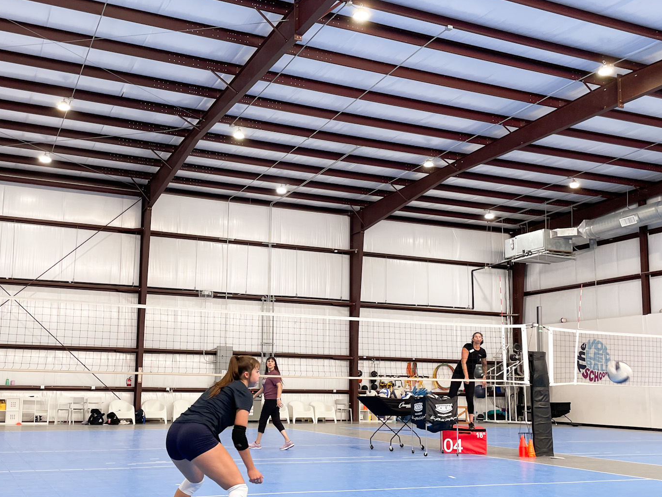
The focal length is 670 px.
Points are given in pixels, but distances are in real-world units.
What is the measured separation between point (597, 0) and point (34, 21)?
9321 millimetres

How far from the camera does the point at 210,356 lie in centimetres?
1862

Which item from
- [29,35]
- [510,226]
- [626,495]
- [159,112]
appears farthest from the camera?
[510,226]

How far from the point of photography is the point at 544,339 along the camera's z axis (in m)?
22.1

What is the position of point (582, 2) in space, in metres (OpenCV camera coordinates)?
(4.00, -3.92, 11.33)

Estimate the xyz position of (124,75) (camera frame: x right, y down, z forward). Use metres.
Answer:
(-4.13, -3.45, 13.35)

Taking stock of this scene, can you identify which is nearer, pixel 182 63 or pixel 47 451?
pixel 47 451

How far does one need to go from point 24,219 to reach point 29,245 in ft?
2.22

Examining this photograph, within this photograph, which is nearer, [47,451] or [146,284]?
[47,451]

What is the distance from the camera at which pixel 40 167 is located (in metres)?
17.3

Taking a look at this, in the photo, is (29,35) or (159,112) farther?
(159,112)

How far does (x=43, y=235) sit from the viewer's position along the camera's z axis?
1747 centimetres

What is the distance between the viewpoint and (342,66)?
520 inches

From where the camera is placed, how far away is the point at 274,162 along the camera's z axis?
701 inches

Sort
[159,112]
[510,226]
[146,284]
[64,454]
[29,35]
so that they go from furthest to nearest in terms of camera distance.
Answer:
[510,226] → [146,284] → [159,112] → [29,35] → [64,454]

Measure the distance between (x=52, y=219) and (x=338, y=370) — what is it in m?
9.35

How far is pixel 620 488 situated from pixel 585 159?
40.4 ft

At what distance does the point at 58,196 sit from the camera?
17.8m

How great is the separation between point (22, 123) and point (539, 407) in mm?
12472

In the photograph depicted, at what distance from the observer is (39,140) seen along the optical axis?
1582 centimetres

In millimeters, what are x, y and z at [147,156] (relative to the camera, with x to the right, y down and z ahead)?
(-4802, -2387, 17303)

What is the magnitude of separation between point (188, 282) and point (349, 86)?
307 inches

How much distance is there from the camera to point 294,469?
8.36 m
